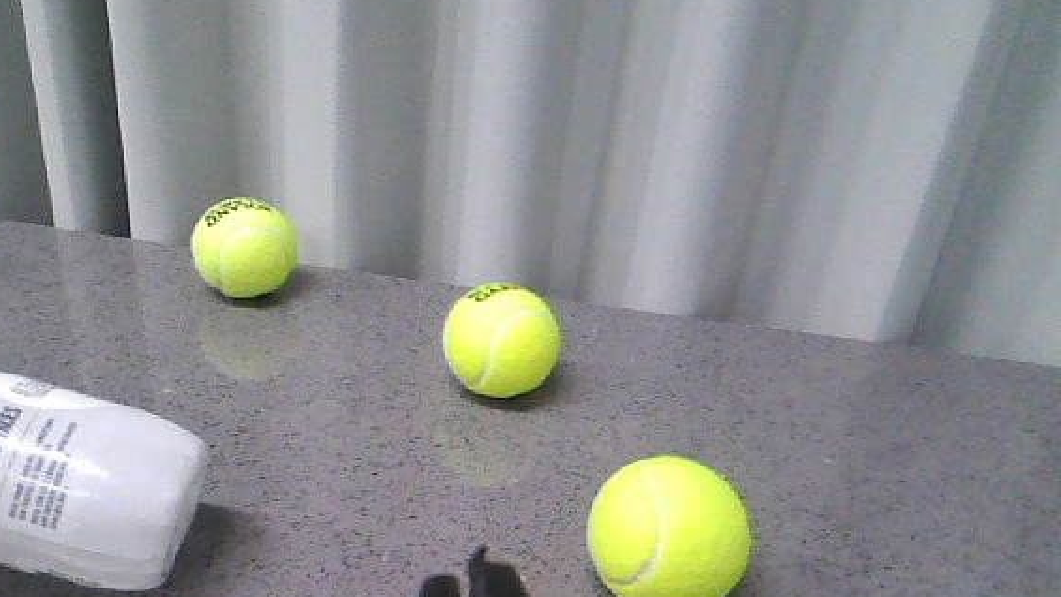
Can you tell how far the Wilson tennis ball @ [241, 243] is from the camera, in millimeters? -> 598 mm
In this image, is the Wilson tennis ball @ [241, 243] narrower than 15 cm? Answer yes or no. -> Yes
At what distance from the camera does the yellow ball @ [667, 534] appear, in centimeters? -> 36.8 cm
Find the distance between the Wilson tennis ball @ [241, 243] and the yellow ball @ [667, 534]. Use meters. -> 0.353 m
